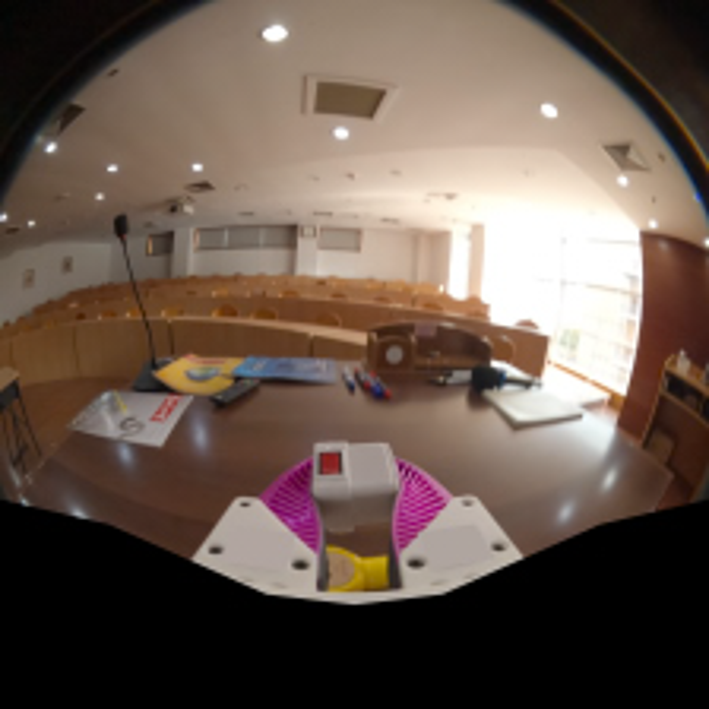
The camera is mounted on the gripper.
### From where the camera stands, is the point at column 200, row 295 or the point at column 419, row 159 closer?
point at column 419, row 159

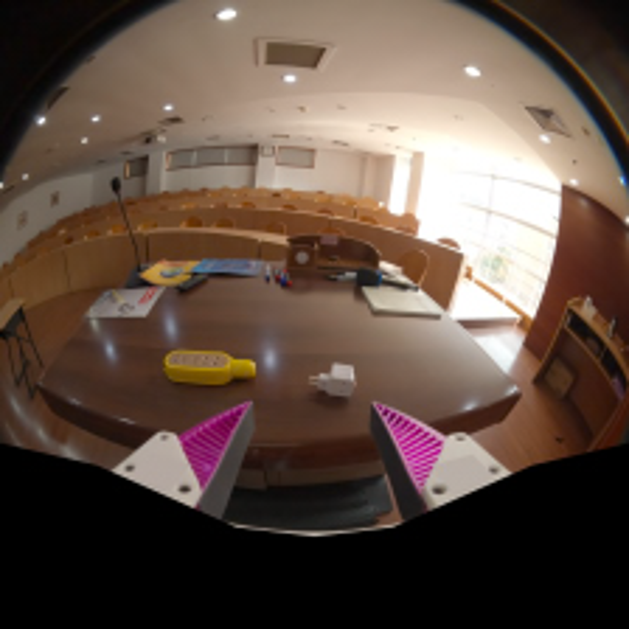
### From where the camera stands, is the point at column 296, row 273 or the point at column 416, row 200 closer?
point at column 296, row 273

